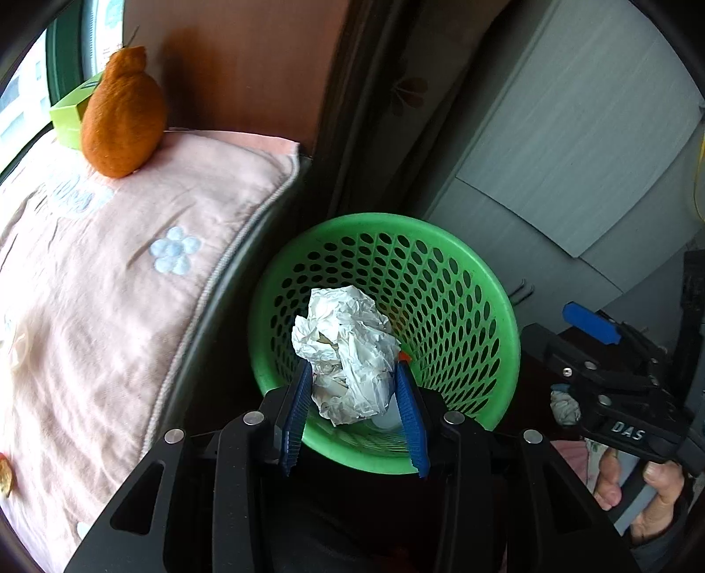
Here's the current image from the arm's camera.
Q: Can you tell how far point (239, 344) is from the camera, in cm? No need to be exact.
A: 24 cm, roughly.
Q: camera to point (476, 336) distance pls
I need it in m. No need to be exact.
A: Around 0.31 m.
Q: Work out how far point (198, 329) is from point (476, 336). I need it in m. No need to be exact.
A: Close to 0.30 m.
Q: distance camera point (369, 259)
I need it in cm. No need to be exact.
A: 35 cm from the camera.
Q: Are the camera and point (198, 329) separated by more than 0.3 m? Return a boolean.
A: false
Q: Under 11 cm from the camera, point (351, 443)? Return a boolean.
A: false
